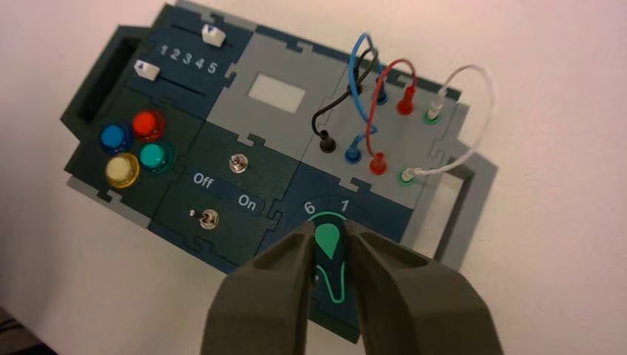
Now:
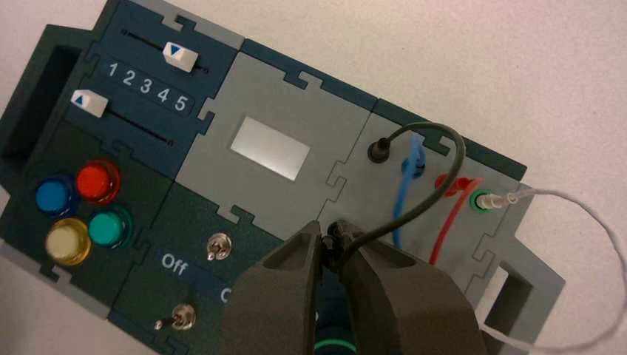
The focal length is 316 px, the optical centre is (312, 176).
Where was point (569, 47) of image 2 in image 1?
[498, 34]
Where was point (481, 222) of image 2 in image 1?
[433, 131]
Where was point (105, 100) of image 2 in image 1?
[158, 68]
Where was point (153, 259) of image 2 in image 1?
[187, 178]
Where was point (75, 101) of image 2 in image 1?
[137, 67]
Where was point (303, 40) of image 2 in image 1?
hidden
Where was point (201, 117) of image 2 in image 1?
[226, 76]
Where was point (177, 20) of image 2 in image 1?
[210, 16]
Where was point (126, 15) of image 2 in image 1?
[175, 15]
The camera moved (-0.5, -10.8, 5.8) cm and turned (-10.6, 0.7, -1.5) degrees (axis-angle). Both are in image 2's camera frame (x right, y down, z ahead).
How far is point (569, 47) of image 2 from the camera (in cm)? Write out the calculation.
In image 1: (498, 34)
Lens distortion: small
Without the rotation = (498, 34) rotated by (10.6, -0.7, 1.5) degrees = (517, -36)
Parallax in y = -36 − 47 = -83 px
Pixels from centre = -36 − 176 = -212 px
Depth = (focal length × move down − pixels from centre × move ahead) ÷ parallax = (316 × (-10.8) − (-212) × 5.8) ÷ (-83) = (-3412.8 − (-1229.6)) ÷ (-83) = -2183.2 ÷ (-83) = 26.3 cm
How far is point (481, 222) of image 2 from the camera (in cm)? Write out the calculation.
In image 1: (433, 131)
Lens distortion: small
Without the rotation = (433, 131) rotated by (10.6, -0.7, 1.5) degrees = (436, 73)
Parallax in y = 73 − 222 = -149 px
Pixels from centre = 73 − 176 = -103 px
Depth = (focal length × move down − pixels from centre × move ahead) ÷ parallax = (316 × (-10.8) − (-103) × 5.8) ÷ (-149) = (-3412.8 − (-597.4)) ÷ (-149) = -2815.4 ÷ (-149) = 18.9 cm
